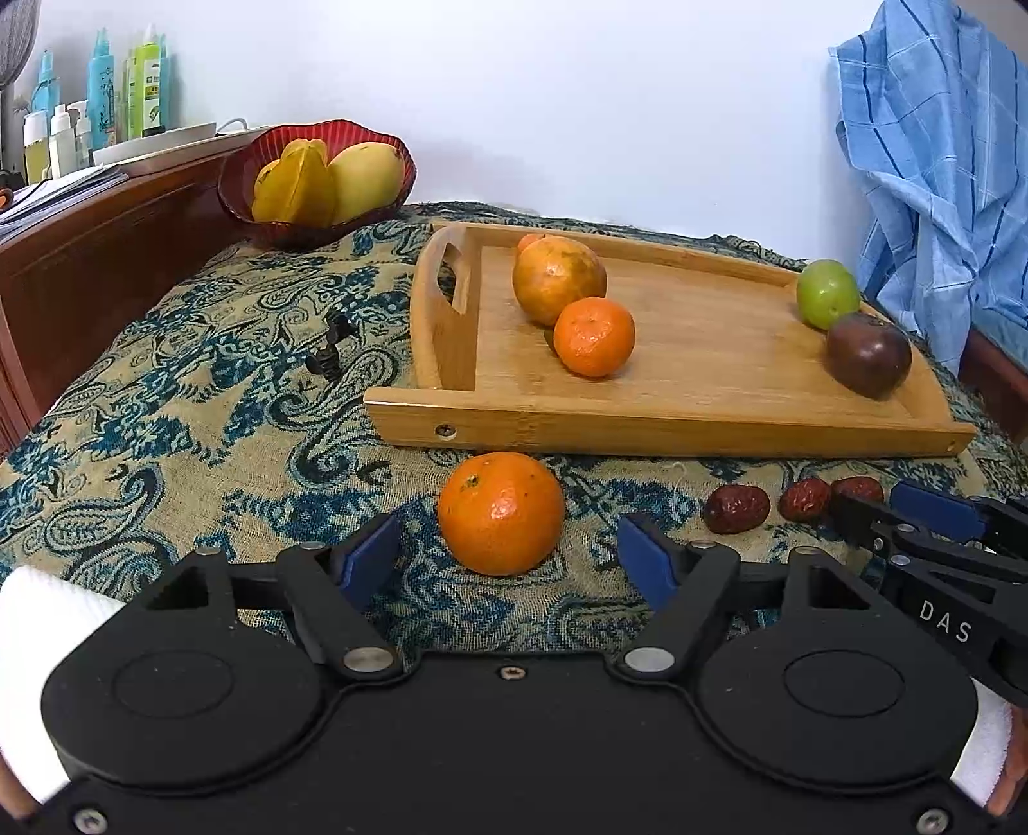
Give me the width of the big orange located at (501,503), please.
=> 4.0 centimeters.
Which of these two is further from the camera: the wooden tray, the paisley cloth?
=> The wooden tray.
